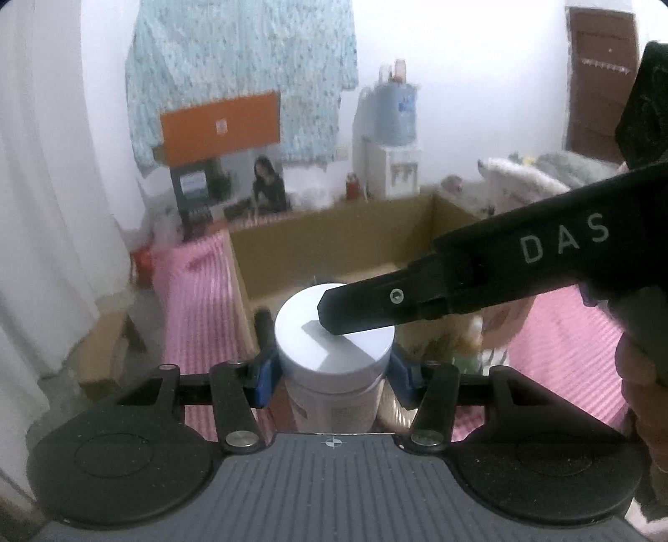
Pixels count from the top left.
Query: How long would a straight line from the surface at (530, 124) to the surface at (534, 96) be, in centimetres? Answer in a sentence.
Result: The surface at (530, 124) and the surface at (534, 96) sit about 25 cm from each other.
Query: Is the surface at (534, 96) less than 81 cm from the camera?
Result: no
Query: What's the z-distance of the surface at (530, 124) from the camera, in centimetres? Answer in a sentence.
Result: The depth of the surface at (530, 124) is 199 cm.
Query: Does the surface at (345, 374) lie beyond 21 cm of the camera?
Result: no
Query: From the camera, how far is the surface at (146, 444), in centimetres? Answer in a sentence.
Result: Seen from the camera, the surface at (146, 444) lies at a depth of 5 cm.
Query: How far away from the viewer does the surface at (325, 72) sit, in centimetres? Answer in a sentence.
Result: From the viewpoint of this photo, the surface at (325, 72) is 147 cm away.
